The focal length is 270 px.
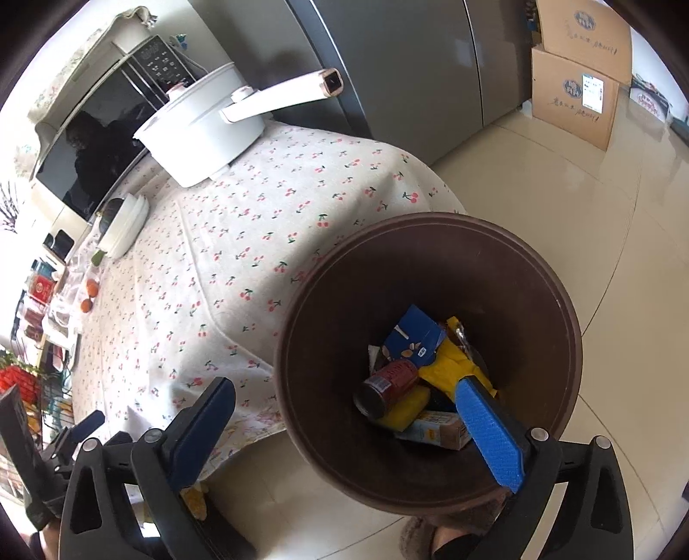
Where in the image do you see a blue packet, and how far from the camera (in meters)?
(416, 340), 0.363 meters

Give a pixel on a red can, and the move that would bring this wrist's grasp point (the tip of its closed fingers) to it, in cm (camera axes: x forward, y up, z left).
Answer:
(389,381), offset (20.0, -6.4, -5.5)

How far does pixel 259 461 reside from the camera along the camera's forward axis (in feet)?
1.56

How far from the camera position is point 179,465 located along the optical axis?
56 millimetres

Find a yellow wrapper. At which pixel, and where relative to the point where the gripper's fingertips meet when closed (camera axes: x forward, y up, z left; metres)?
(448,365), offset (0.221, -0.053, -0.143)

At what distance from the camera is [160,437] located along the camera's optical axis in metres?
0.06

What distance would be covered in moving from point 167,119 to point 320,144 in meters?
0.26

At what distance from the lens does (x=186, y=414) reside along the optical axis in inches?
2.93

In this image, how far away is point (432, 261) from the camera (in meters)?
0.27

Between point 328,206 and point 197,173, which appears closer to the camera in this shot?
point 328,206

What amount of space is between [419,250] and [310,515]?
20.13 inches

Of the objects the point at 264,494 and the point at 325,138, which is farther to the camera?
the point at 264,494

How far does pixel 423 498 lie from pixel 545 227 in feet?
1.95

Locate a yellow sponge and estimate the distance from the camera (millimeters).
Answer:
(411, 411), 334 millimeters

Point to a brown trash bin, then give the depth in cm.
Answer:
[538, 275], 18.2 cm

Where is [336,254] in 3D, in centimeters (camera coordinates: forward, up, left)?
(25.1, 4.6, 0.9)

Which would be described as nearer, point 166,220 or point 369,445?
point 369,445

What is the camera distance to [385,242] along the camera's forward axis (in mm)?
256

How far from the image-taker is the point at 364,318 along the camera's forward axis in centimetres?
33.2

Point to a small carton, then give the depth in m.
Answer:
(439, 430), 0.293 m

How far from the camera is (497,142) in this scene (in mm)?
603

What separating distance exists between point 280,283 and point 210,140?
1.058 ft

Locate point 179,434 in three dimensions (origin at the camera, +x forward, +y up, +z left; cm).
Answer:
(6.4, -4.1, 5.2)
